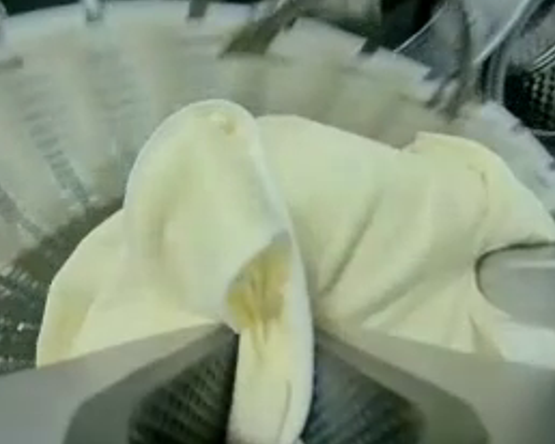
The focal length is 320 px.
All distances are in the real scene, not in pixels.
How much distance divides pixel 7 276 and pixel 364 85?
246 mm

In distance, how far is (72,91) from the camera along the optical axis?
11.7 centimetres

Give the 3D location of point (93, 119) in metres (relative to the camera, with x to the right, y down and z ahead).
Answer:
(-0.089, -0.047, 0.136)

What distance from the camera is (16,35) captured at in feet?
0.274

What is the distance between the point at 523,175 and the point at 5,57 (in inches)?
12.09

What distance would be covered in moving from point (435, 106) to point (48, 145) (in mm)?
214

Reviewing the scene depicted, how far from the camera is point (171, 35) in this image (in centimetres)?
11.7

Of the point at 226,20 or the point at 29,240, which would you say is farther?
the point at 29,240

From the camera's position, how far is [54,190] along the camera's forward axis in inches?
6.23

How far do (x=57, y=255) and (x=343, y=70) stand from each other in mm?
215

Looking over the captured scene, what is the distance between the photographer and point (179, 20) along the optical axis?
0.112 m

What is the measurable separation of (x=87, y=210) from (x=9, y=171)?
0.061 meters

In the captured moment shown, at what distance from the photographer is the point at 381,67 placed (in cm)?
15.4

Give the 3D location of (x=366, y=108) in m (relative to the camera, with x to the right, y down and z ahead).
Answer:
(0.054, -0.065, 0.179)

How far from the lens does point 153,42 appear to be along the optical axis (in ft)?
0.382

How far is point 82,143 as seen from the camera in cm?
14.5

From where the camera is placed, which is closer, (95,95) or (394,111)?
(95,95)

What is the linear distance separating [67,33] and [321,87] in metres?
0.127

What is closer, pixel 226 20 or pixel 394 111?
pixel 226 20

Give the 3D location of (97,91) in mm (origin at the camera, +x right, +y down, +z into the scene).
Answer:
(-81, -56, 124)

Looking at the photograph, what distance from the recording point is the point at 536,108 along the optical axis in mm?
477
